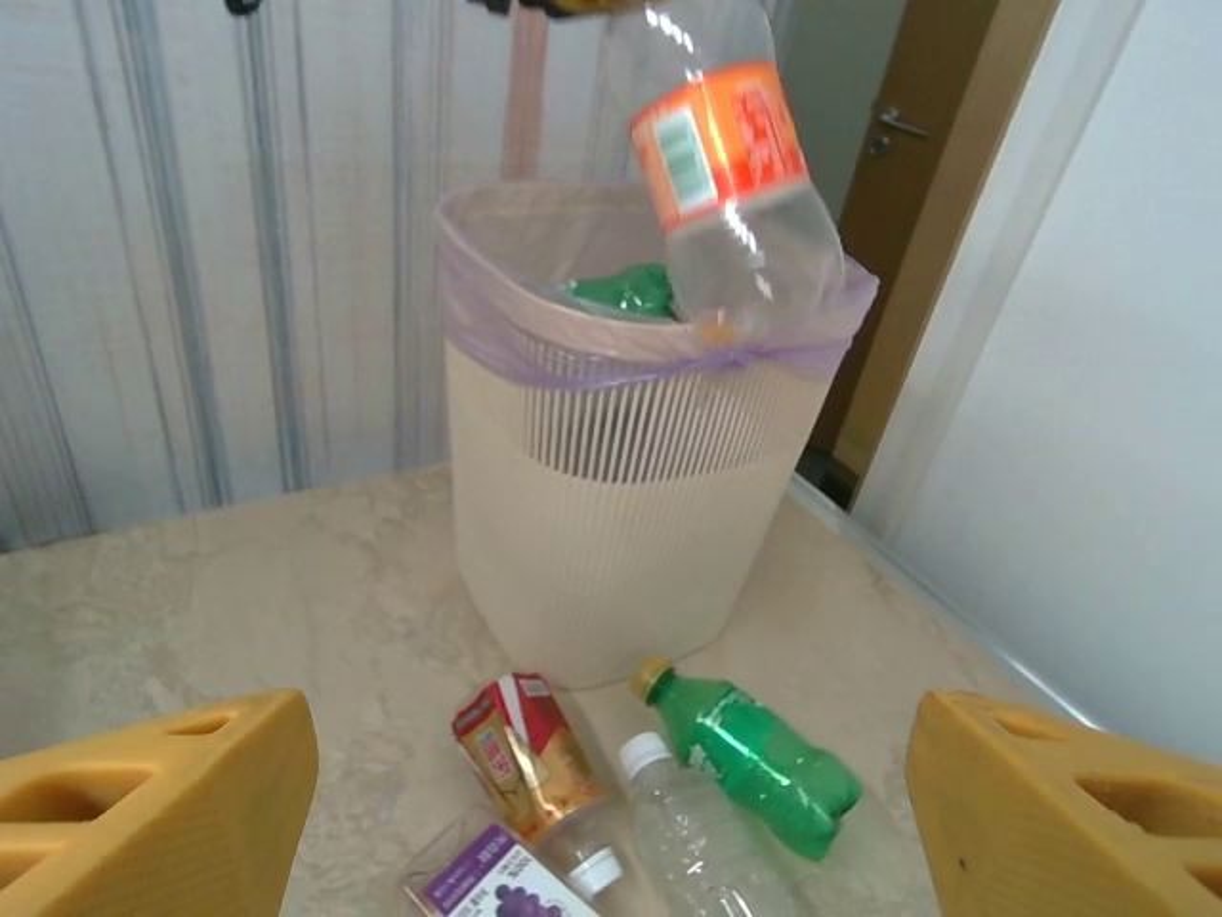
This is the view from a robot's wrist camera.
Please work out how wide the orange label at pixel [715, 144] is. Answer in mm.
53 mm
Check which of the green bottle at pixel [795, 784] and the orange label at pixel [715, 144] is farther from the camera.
the green bottle
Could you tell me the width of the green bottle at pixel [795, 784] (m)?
0.054 m
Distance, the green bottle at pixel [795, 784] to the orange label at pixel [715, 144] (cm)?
37.9 cm
